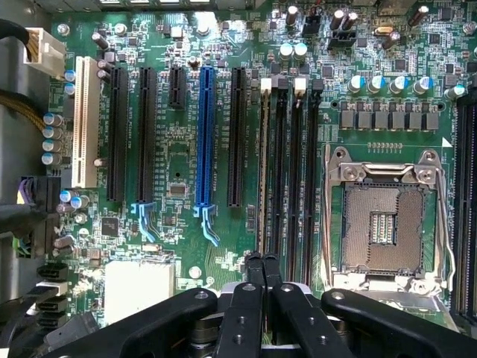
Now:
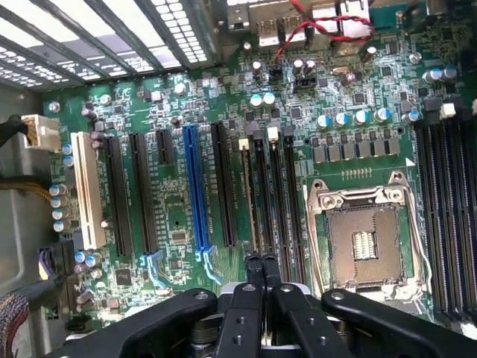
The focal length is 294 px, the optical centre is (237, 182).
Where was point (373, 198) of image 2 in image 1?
[400, 176]
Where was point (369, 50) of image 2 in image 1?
[420, 9]
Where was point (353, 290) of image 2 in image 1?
[362, 278]
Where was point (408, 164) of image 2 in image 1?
[444, 145]
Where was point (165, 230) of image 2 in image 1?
[163, 181]
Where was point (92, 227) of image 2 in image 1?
[83, 163]
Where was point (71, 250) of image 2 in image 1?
[57, 187]
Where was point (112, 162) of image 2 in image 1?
[117, 96]
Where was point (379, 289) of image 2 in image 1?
[393, 279]
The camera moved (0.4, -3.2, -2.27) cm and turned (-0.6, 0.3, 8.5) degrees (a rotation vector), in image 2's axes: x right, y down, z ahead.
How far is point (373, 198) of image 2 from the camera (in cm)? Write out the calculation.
In image 1: (400, 176)
Lens distortion: small
Corrected for the turn = (400, 176) rotated by (0.6, -0.3, -8.5) degrees = (395, 149)
Shift in y = 149 - 198 = -49 px
Pixels from centre = 149 - 182 = -33 px
Depth = (focal length * move down - pixels from centre * move ahead) / shift = (294 * (-3.2) - (-33) * (-2.27)) / (-49) = (-940.8 - 74.91) / (-49) = -1015.71 / (-49) = 20.7 cm
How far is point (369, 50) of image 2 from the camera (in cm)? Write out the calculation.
In image 1: (420, 9)
Lens distortion: small
Corrected for the turn = (420, 9) rotated by (0.6, -0.3, -8.5) degrees = (391, -20)
Shift in y = -20 - 50 = -70 px
Pixels from centre = -20 - 182 = -202 px
Depth = (focal length * move down - pixels from centre * move ahead) / shift = (294 * (-3.2) - (-202) * (-2.27)) / (-70) = (-940.8 - 458.54) / (-70) = -1399.34 / (-70) = 20.0 cm
